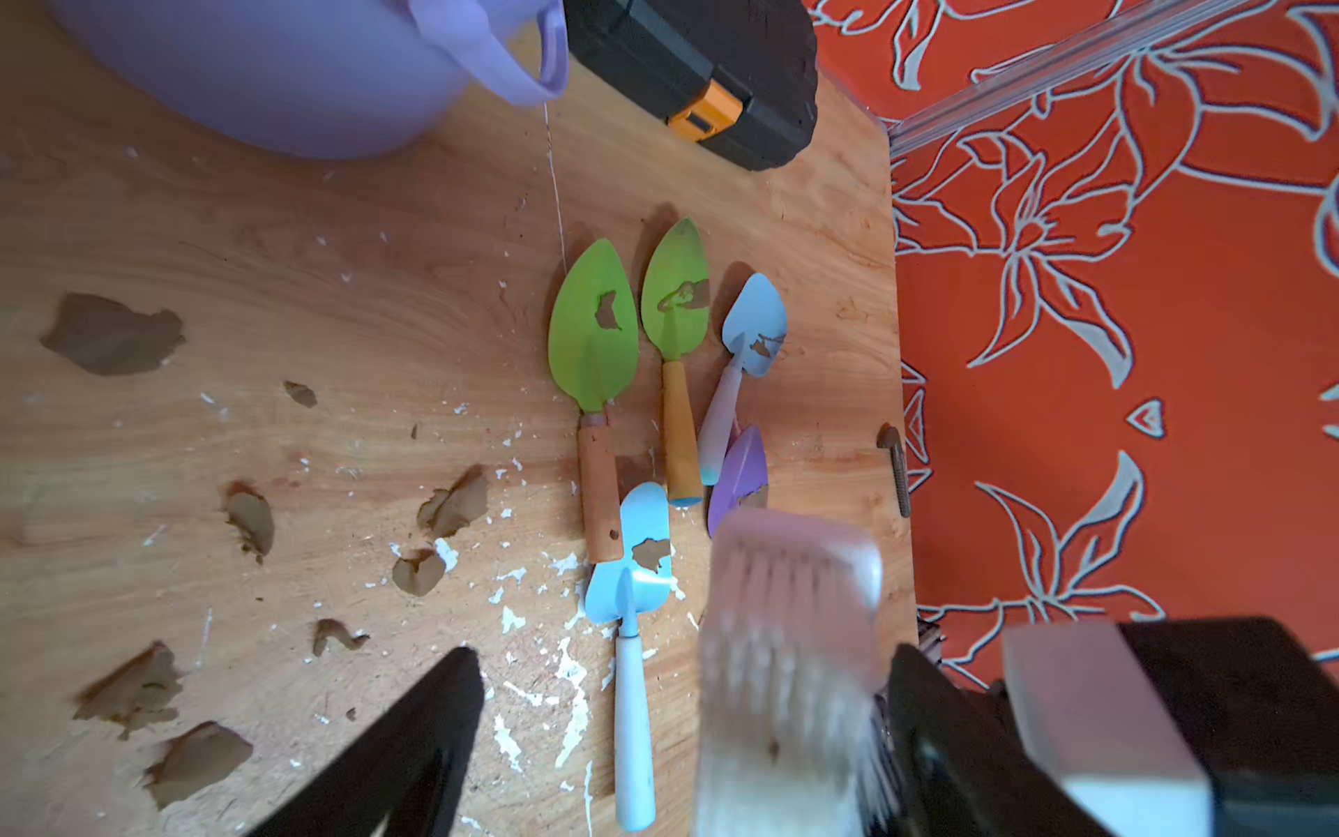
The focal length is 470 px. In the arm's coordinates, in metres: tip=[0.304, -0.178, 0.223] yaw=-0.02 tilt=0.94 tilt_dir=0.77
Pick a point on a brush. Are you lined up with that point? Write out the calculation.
Brush: at (792, 754)
Where the gripper would land if it went straight down: (677, 670)
Error right in the picture ≈ 0.006 m
Error up in the picture ≈ -0.009 m
Picture right, in the arm's axes = (cos(yaw), sin(yaw)) = (cos(-0.02), sin(-0.02)) = (1.000, -0.020)
Picture up, in the arm's axes = (-sin(yaw), cos(yaw)) = (0.020, 1.000)
Move = error right · picture right + error up · picture up = 0.006 · (1.000, -0.020) + (-0.009) · (0.020, 1.000) = (0.006, -0.009) m
New position = tip + move = (0.304, -0.178) + (0.006, -0.009) = (0.310, -0.187) m
Length of the move = √(0.006² + (-0.009)²) = 0.011 m
Lined up (within 0.02 m)? 0.011 < 0.02, so yes
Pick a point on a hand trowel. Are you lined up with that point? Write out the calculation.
Hand trowel: at (593, 323)
Where the gripper would land if it went straight down: (677, 670)
Error right in the picture ≈ 0.104 m (as if seen from straight overhead; perspective puts the point's pixel left of the landing spot)
Error up in the picture ≈ 0.133 m
Picture right, in the arm's axes = (cos(yaw), sin(yaw)) = (cos(-0.02), sin(-0.02)) = (1.000, -0.020)
Picture up, in the arm's axes = (-sin(yaw), cos(yaw)) = (0.020, 1.000)
Move = error right · picture right + error up · picture up = 0.104 · (1.000, -0.020) + 0.133 · (0.020, 1.000) = (0.107, 0.131) m
New position = tip + move = (0.304, -0.178) + (0.107, 0.131) = (0.411, -0.047) m
Length of the move = √(0.107² + 0.131²) = 0.169 m
Lined up (within 0.02 m)? 0.169 ≥ 0.02, so no
